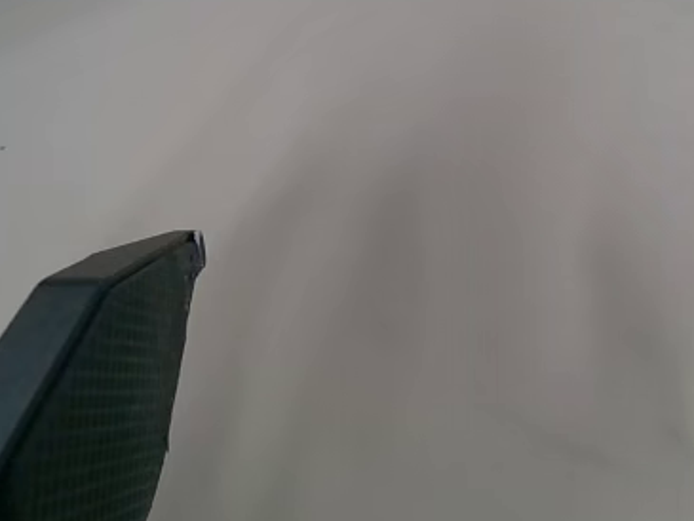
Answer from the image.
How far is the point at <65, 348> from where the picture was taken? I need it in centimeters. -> about 6.8 centimeters
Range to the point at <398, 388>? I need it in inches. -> about 5.6 inches
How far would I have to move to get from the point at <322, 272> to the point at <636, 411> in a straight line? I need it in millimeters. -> about 68 millimeters
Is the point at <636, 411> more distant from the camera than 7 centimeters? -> yes
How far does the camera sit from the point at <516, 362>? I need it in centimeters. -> about 14.6 centimeters
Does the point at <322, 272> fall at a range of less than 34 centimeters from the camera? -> yes
